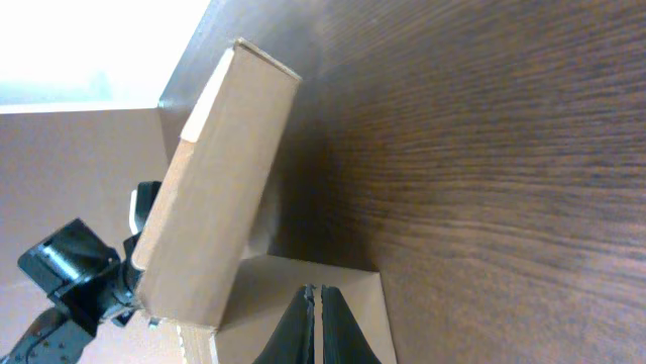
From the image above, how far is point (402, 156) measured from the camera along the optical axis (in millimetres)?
167

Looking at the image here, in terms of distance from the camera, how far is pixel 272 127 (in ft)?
0.57

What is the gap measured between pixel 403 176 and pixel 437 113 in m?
0.04

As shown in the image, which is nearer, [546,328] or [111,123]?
[546,328]

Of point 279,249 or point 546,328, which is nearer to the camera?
point 546,328

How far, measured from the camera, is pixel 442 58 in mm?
139

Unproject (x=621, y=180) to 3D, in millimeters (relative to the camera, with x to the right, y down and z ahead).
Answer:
(89, 0, 95)

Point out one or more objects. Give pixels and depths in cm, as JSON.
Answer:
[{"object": "container", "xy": [218, 182], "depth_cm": 15.0}]

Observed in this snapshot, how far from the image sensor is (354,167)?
0.664ft

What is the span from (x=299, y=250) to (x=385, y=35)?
18.8 cm

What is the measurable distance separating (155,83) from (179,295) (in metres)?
0.73

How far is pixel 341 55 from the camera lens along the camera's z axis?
0.644 feet

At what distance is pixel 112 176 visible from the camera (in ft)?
2.77

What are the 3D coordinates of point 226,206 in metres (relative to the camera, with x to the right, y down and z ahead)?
(-0.043, 0.012, 0.151)

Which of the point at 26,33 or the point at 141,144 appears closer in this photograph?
the point at 26,33

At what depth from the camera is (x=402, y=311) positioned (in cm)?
18.5

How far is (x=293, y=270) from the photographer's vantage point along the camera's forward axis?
0.24 meters

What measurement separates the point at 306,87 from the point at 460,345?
0.18 m
